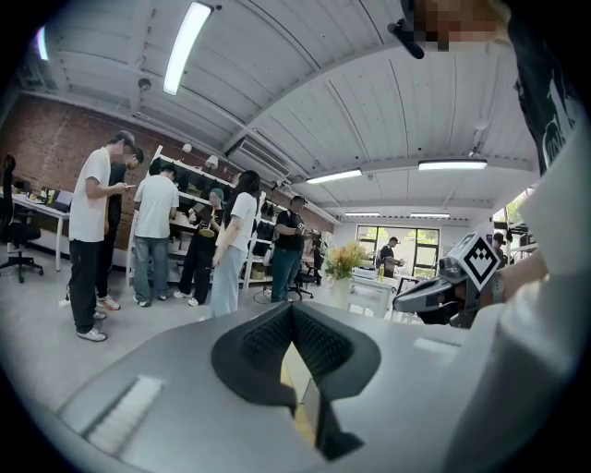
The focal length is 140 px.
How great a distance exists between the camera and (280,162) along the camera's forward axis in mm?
3035

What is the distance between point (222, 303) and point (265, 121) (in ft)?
9.098

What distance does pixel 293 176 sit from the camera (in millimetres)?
3915

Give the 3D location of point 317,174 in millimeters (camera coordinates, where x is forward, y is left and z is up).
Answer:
(3526, -643, 1603)

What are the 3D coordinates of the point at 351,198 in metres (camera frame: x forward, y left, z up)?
(4.644, -2.064, 1.271)

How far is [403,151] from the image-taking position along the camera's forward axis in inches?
77.80

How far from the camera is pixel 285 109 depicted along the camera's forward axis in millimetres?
1735

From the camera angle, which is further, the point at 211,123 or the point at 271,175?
the point at 271,175

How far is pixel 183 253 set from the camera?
1827mm

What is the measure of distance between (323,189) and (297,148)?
1.932 metres

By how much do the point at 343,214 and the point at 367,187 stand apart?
1.896 m

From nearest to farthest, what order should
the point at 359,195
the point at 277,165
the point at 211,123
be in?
the point at 211,123, the point at 277,165, the point at 359,195

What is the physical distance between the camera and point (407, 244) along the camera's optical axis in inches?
194.29

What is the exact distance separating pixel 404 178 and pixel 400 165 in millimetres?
864

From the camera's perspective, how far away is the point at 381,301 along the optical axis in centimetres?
110.2

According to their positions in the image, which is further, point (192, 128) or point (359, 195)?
point (359, 195)

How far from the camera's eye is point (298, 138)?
2.353 metres

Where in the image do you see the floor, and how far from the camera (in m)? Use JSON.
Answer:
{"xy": [245, 300], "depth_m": 2.209}
